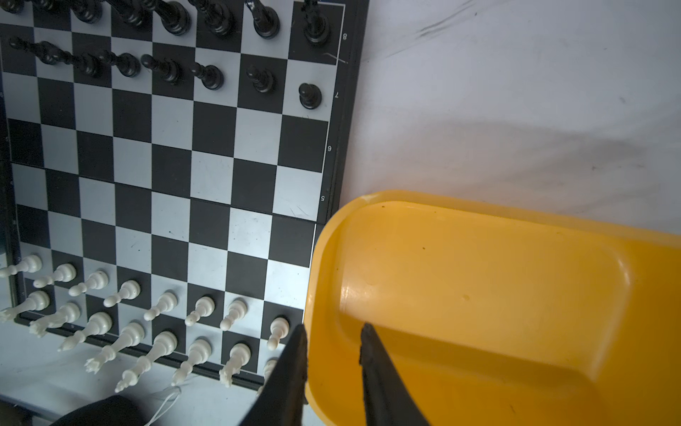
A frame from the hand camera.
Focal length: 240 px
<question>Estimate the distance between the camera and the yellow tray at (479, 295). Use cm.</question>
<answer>19.6cm</answer>
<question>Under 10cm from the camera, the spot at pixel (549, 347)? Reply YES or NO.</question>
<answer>NO</answer>
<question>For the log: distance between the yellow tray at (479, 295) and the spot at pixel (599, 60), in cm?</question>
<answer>17.7cm</answer>
